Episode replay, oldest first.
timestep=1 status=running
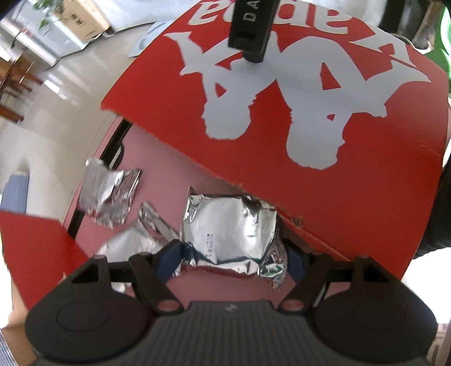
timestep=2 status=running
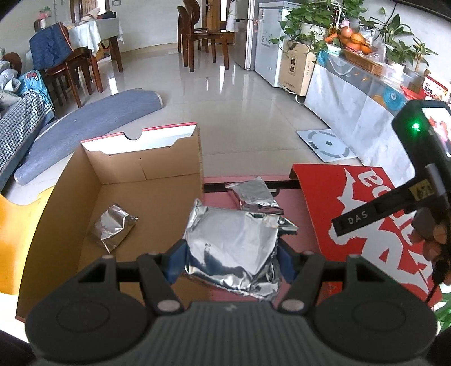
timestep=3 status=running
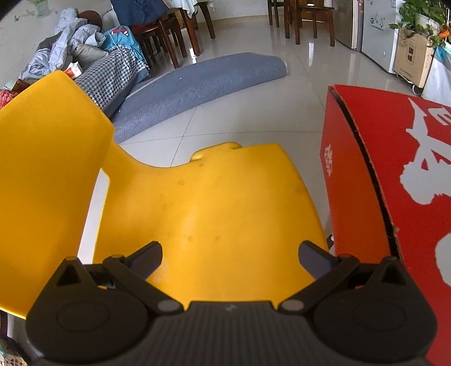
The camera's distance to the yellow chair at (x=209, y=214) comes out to 11.1 inches.
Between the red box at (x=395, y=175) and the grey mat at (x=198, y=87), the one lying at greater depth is the grey mat.
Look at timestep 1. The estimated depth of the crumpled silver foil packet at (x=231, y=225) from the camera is 5.1 inches.
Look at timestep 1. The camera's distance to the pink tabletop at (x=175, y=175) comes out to 7.6 inches.
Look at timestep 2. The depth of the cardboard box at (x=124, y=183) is 15.8 inches.
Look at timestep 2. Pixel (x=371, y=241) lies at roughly 10.9 inches from the camera.
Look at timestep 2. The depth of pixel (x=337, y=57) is 34.4 inches.
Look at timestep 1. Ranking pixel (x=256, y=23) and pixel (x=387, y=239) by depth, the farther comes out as pixel (x=387, y=239).
